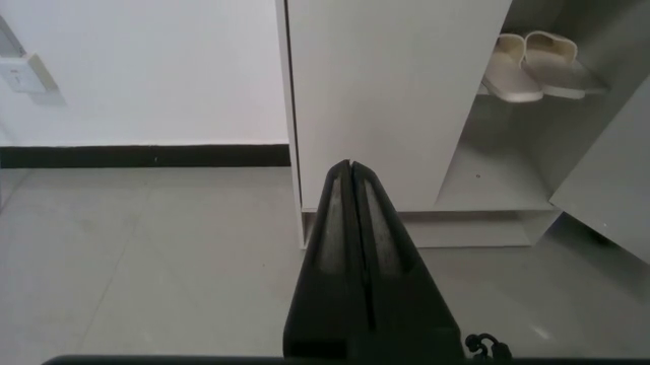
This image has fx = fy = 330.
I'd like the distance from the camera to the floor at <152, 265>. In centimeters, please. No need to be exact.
Depth: 70 cm.

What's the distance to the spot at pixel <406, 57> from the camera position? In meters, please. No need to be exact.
The depth is 0.40 m.

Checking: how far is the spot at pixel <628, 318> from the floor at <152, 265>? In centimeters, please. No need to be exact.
They're about 94 cm apart.

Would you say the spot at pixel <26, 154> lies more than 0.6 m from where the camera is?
yes

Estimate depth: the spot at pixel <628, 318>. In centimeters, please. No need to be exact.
That's 63 cm.

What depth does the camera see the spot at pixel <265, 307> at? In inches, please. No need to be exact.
25 in, roughly.

